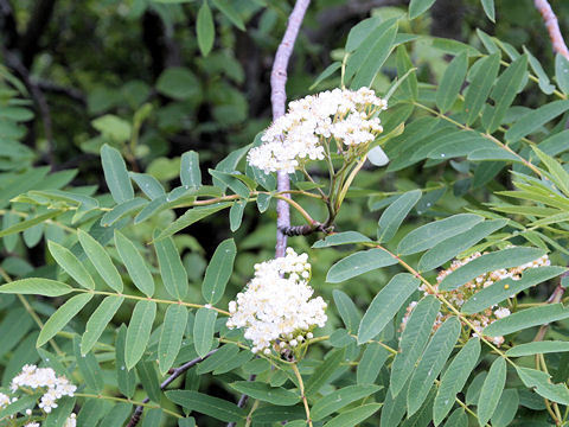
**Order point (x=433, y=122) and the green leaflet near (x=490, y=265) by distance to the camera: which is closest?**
The green leaflet near (x=490, y=265) is nearer the lens.

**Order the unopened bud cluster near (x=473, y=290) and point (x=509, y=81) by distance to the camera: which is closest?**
The unopened bud cluster near (x=473, y=290) is nearer the lens.

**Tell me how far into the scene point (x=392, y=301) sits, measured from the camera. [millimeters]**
Looks like 462 millimeters.

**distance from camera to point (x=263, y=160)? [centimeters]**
50.3 centimeters.

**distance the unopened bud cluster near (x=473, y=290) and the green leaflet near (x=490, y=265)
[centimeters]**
Straight line: 3.1 centimeters.

